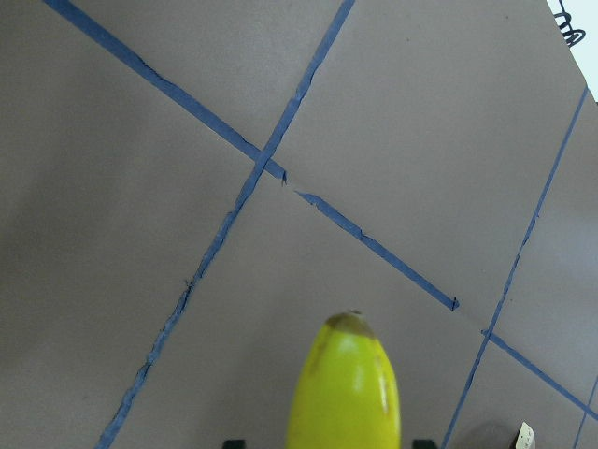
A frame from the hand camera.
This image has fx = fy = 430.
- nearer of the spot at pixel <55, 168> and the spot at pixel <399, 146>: spot at pixel <55, 168>
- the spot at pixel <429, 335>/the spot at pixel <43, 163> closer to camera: spot at pixel <43, 163>
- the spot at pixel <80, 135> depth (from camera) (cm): 26.4
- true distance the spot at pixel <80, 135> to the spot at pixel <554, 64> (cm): 58.4
